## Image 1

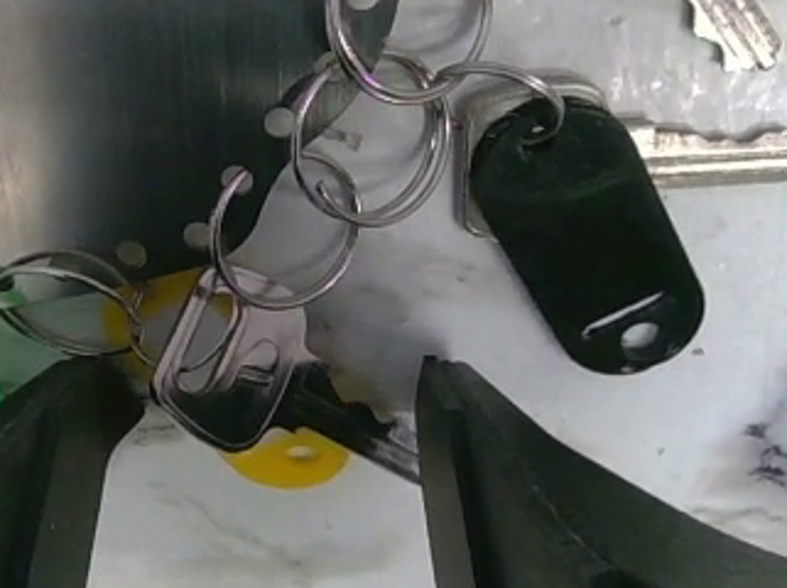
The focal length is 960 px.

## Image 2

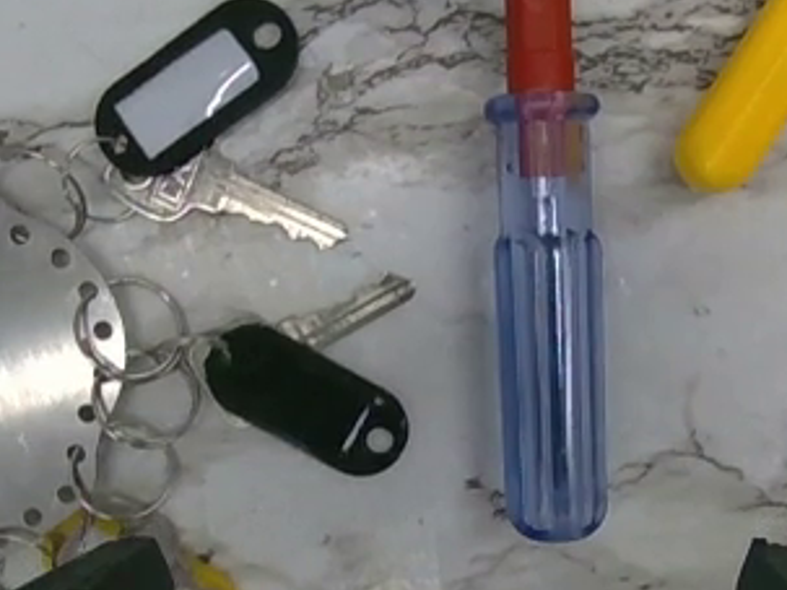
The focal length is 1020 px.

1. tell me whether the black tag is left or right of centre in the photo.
Left.
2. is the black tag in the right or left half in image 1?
Right.
